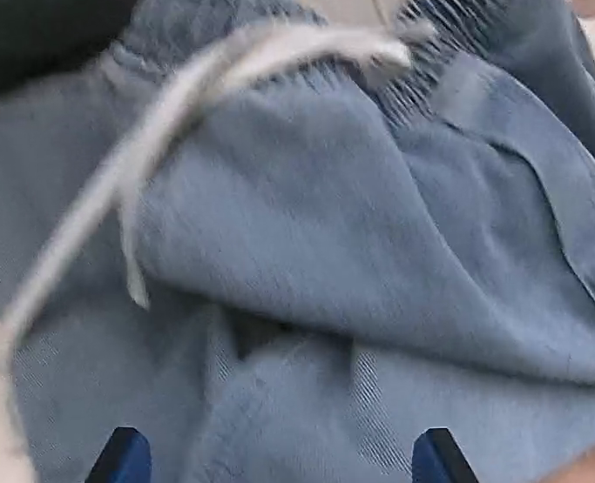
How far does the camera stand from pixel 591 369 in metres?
0.227

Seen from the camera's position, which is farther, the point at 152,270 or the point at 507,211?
the point at 507,211

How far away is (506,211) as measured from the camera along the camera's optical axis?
0.741 ft

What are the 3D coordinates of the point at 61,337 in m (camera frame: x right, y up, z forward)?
(-0.102, -0.039, 0.212)

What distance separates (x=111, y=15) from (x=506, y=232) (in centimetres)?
21.7

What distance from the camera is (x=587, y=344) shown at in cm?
23.1

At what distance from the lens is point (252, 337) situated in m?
0.196

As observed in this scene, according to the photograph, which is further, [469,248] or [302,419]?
[469,248]

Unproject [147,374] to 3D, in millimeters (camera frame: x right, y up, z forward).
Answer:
(-63, -55, 212)

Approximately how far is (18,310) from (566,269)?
25.2 centimetres

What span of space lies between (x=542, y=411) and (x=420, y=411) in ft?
0.236

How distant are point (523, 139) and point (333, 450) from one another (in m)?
0.164

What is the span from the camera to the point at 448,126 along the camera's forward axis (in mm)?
234

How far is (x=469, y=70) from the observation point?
249 mm

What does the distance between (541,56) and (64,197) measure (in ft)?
0.825

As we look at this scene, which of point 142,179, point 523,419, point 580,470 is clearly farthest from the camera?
point 580,470

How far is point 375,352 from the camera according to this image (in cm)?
19.2

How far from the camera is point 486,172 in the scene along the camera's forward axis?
0.739 feet

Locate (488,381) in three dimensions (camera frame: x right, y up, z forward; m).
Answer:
(0.079, -0.056, 0.205)

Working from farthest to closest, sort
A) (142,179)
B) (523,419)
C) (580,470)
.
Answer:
1. (580,470)
2. (523,419)
3. (142,179)

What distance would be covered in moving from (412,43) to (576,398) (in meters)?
0.194

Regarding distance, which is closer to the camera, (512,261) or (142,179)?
(142,179)

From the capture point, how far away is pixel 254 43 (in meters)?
0.190
